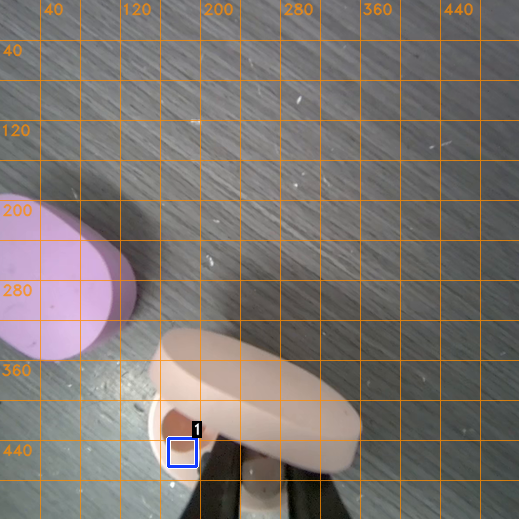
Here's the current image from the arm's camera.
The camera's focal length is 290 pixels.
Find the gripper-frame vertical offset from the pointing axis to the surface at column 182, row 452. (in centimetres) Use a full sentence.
In the wrist view, the vertical jog that puts the tool tip in line with the surface at column 182, row 452 is 1.1 cm down.
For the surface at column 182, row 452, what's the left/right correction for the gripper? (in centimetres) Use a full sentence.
Lining my fingers up with the surface at column 182, row 452 takes a sideways move of 2.7 cm to the left.
